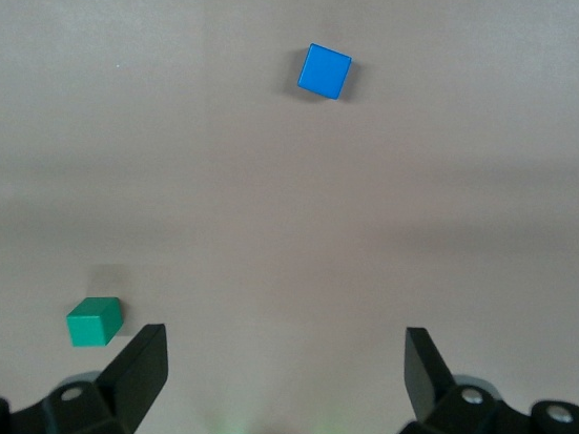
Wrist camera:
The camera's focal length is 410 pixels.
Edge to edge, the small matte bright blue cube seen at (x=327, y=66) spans 0.05 m.
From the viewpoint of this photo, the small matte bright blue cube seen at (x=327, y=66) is 0.46 m away.
